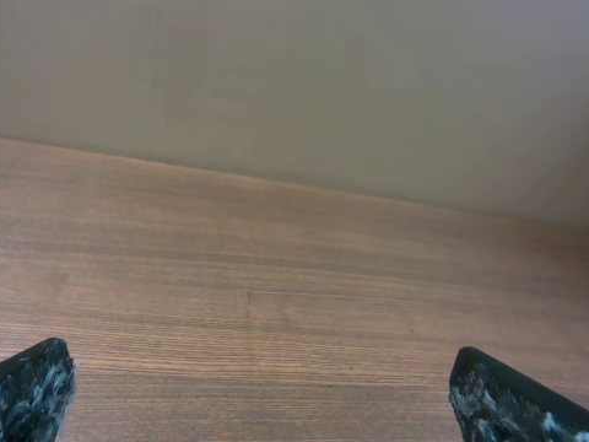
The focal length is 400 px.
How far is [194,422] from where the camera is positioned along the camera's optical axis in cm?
25.7

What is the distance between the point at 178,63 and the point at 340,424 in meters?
0.482

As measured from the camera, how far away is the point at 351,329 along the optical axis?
380mm

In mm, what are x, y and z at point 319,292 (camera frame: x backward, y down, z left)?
(-415, 74, -25)

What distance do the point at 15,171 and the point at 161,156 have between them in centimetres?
20.0

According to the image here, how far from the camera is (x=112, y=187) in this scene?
488 mm

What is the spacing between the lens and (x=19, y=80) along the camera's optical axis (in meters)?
0.509

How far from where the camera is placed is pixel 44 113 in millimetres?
538

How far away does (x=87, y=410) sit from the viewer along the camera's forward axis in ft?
0.799

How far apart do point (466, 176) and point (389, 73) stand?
0.248 m

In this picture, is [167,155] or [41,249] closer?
[41,249]

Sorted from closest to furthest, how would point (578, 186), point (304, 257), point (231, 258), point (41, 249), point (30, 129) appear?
point (41, 249) < point (231, 258) < point (304, 257) < point (30, 129) < point (578, 186)

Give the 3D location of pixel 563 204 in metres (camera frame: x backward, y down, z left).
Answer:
(-0.797, -0.032, -0.517)

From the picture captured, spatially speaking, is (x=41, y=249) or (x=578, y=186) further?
(x=578, y=186)

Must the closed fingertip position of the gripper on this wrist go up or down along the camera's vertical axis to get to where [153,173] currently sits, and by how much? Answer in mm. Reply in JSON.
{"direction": "up", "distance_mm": 100}

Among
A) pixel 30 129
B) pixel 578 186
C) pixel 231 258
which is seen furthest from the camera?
pixel 578 186

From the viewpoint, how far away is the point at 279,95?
0.587 metres

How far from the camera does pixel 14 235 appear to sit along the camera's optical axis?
0.363 m

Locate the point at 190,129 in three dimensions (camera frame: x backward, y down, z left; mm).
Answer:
(-590, -138, 157)

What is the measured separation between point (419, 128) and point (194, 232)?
41.0 cm

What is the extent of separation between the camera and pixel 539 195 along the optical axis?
0.775m

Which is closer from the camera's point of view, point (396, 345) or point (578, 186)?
point (396, 345)

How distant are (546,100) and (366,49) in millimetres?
324

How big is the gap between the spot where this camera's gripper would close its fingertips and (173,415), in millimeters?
202

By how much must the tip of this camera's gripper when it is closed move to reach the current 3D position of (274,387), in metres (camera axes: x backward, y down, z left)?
(-0.205, 0.092, 0.008)

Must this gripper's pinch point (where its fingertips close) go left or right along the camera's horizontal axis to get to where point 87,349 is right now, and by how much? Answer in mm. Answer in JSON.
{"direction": "left", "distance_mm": 144}

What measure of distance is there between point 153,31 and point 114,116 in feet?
0.434
